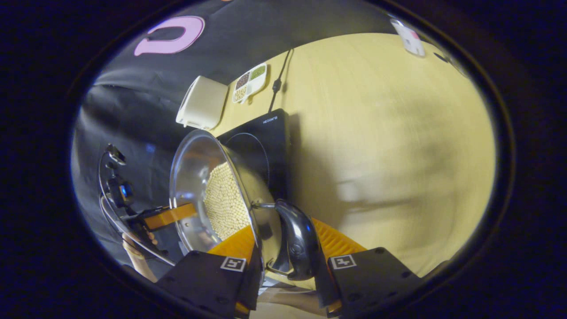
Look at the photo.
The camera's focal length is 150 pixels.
The camera is separated from the surface at (x=328, y=179) by two hundred thirty-three millimetres.
Of the surface at (x=366, y=181) and the surface at (x=279, y=135), the one farther from the camera is the surface at (x=279, y=135).
The picture puts the surface at (x=256, y=161) at a depth of two hundred seventy millimetres.
From where the picture was taken, the surface at (x=219, y=211) is about two hundred forty-nine millimetres away.
Seen from the camera, the surface at (x=272, y=62) lies at a depth of three hundred eighty-three millimetres.
From the lens, the surface at (x=187, y=141) is about two hundred twenty-four millimetres away.
